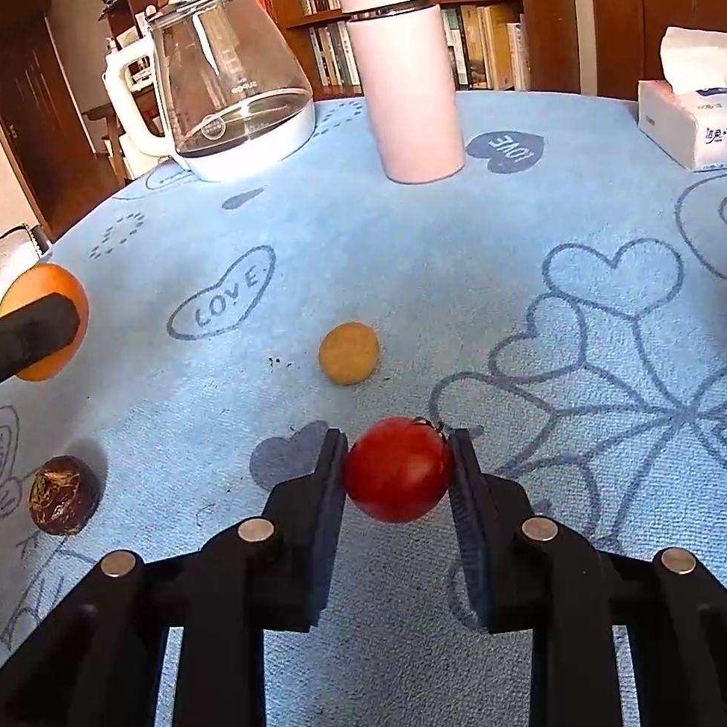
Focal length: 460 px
Q1. Measuring in pixels up from the bottom edge of the photo, is the orange located at (43, 279) at a lesser height than the tomato located at (400, 465)?
A1. no

Q2. In this photo, which way should my eyes move to go from the tomato located at (400, 465) to the orange located at (43, 279), right or left?
A2. left

Q3. If the image is given a quarter turn counterclockwise, would the tomato located at (400, 465) end up below or above the orange located at (43, 279)?
A3. above

